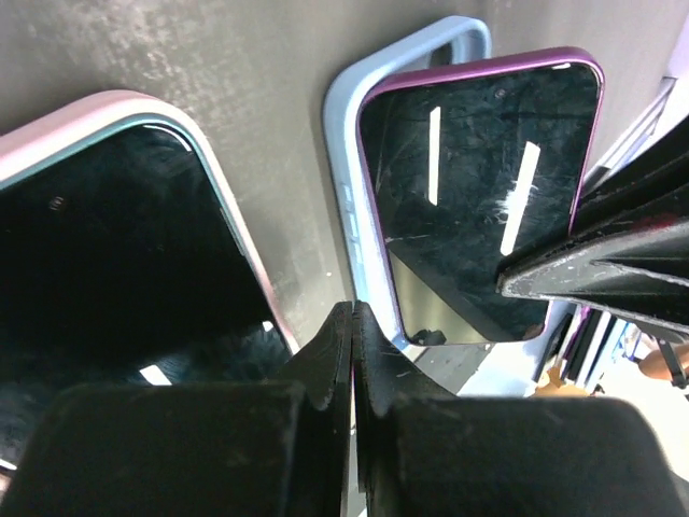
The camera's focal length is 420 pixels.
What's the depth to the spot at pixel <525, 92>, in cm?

11.8 centimetres

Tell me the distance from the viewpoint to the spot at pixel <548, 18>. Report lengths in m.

0.208 metres

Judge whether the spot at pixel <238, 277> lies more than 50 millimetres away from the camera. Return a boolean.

True

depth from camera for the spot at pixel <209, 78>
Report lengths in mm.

97 millimetres

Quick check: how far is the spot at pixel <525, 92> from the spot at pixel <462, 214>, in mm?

48 millimetres

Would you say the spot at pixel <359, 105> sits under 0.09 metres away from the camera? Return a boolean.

False

